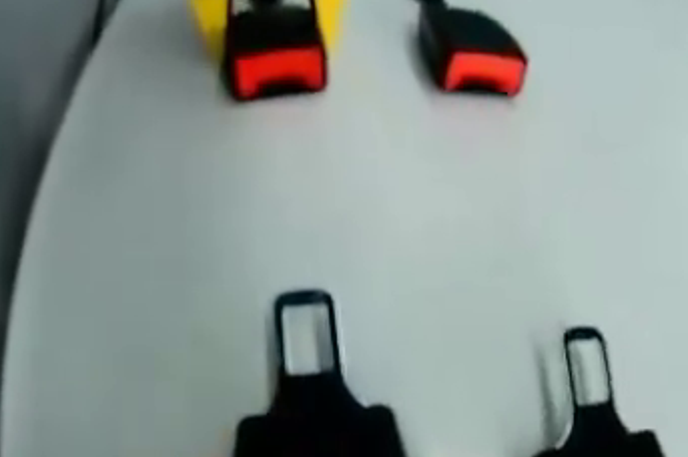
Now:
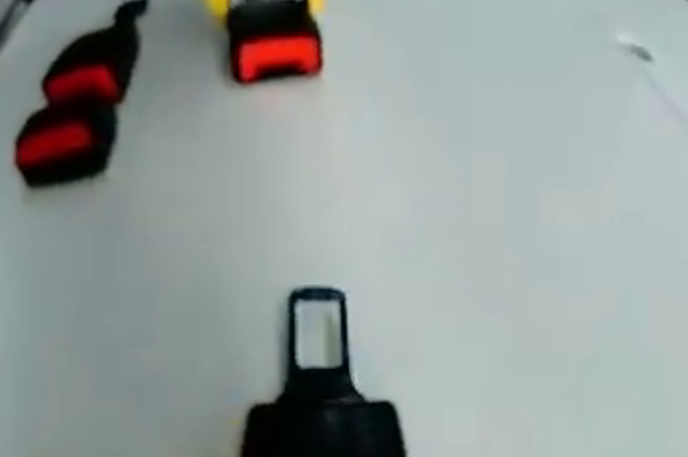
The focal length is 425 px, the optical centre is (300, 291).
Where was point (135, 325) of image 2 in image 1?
[382, 344]
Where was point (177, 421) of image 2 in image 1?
[440, 451]
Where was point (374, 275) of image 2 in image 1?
[596, 302]
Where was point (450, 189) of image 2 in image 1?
[635, 224]
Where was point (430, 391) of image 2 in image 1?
[640, 411]
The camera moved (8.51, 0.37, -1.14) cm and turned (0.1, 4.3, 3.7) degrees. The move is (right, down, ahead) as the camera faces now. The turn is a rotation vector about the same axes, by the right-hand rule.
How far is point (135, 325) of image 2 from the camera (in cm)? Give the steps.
In image 1: (382, 344)
Lens distortion: too large to triangulate
Depth: about 16.1 cm
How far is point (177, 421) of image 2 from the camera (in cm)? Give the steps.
In image 1: (440, 451)
Lens distortion: too large to triangulate
Depth: about 14.5 cm
